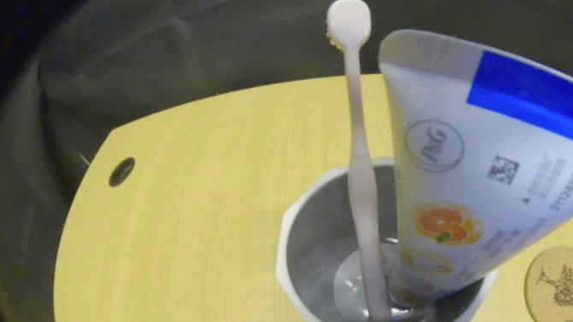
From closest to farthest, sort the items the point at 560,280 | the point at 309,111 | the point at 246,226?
the point at 560,280, the point at 246,226, the point at 309,111

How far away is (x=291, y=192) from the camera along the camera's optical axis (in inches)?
11.57

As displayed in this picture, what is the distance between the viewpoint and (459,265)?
0.06 m

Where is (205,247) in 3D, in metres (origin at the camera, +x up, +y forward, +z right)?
(-0.099, 0.281, -0.096)

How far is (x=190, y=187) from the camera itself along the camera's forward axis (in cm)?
35.6

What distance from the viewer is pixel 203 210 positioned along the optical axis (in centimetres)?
31.9

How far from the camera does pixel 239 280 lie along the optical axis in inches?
9.45

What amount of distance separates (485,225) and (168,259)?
32.5 cm

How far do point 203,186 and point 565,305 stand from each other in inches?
17.01

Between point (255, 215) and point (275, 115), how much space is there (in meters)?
0.18

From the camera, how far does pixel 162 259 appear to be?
29.1cm

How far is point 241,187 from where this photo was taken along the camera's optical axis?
323 mm

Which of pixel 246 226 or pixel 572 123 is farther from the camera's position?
pixel 246 226

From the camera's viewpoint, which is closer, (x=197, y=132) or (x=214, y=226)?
(x=214, y=226)

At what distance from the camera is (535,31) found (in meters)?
0.28

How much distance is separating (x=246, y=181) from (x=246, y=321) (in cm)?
17.8

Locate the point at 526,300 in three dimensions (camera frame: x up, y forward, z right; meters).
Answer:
(-0.129, 0.132, 0.194)
